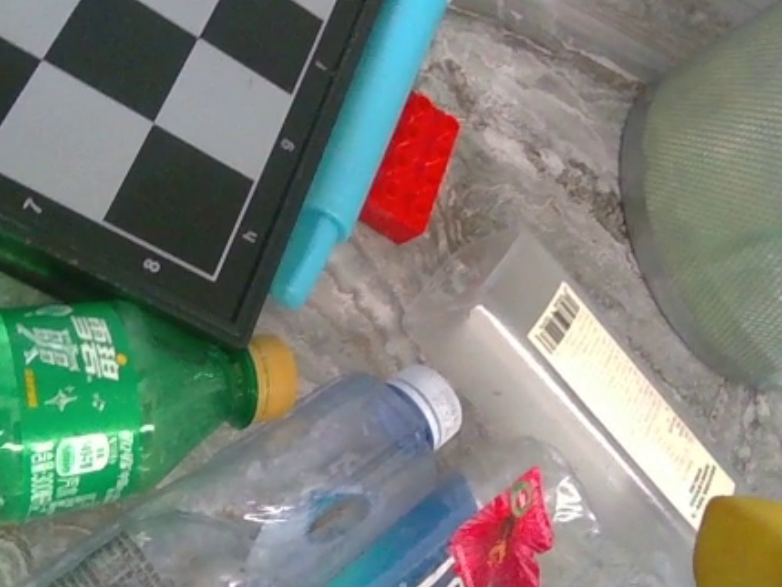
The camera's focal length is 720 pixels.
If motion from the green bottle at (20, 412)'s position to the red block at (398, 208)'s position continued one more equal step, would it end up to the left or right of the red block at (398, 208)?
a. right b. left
a
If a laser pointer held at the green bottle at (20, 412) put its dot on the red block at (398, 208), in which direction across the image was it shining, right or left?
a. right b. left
a
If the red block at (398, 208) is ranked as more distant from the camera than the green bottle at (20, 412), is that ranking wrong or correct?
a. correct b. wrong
a
